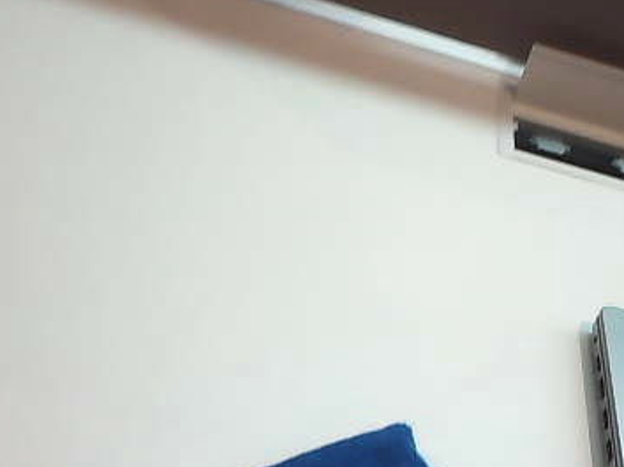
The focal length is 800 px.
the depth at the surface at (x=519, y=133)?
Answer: 66.7 cm
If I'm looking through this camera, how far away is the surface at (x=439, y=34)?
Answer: 74.5 cm
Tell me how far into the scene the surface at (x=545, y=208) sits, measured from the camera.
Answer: 58.1 cm
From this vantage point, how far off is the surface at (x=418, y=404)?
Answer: 41.2 cm
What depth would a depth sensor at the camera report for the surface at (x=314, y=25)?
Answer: 74.4 cm
